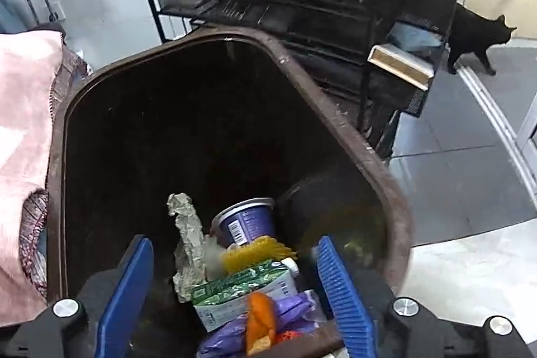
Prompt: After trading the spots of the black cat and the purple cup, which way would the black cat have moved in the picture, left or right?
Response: left

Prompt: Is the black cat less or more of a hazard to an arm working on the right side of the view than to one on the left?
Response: more

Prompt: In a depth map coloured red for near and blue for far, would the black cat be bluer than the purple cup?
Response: yes

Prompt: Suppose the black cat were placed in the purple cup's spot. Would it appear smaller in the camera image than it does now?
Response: no

